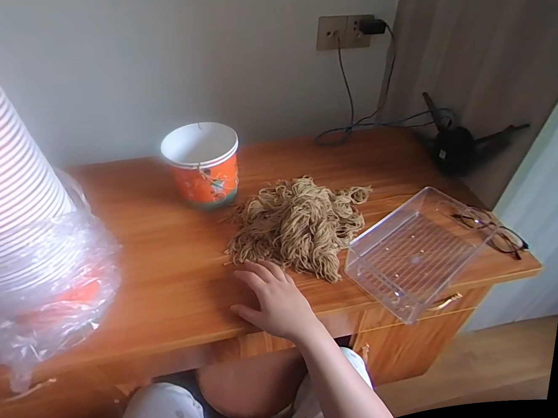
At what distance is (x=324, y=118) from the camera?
108.3 centimetres

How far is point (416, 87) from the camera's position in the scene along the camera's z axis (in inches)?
35.31

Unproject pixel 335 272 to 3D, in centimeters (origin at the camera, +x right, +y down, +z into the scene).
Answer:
(10.3, 11.6, 58.6)

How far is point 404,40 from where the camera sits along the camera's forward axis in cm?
92.4

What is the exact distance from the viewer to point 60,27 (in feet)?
2.16

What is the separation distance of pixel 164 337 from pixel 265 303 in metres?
0.18

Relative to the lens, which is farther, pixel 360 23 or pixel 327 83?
pixel 327 83

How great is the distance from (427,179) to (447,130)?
0.463 ft

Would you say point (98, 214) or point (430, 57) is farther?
point (430, 57)

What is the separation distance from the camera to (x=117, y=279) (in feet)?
1.81

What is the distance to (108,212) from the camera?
2.309ft

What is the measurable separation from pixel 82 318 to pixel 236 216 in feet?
1.07

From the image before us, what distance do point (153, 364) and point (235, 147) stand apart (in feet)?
1.50

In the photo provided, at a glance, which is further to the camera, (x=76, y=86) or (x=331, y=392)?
(x=76, y=86)

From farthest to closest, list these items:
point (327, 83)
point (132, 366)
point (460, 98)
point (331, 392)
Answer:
point (327, 83) > point (460, 98) > point (132, 366) > point (331, 392)

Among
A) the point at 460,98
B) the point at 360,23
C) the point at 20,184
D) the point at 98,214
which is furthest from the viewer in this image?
the point at 360,23

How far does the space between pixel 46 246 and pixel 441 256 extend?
636 millimetres

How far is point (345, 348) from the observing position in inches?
29.87

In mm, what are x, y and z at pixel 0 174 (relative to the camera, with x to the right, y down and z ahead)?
(-329, -41, 379)

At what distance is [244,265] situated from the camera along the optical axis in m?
0.60

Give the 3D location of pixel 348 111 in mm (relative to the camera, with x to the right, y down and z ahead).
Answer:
(213, -300, 988)

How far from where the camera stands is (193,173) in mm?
648

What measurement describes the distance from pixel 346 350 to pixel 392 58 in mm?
846
